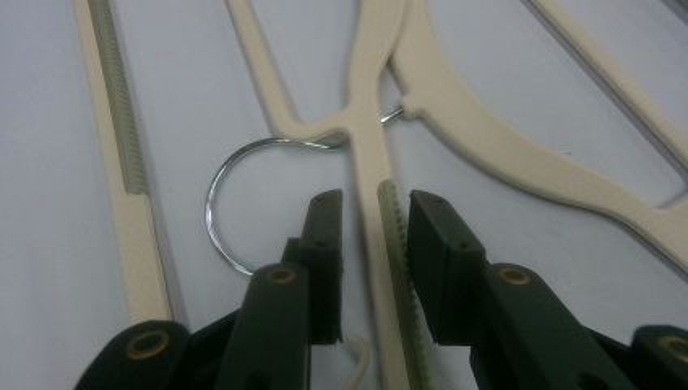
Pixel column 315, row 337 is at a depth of 8 cm.
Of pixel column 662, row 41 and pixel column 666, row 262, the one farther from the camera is pixel column 662, row 41.
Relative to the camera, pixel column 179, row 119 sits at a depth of 12 cm.
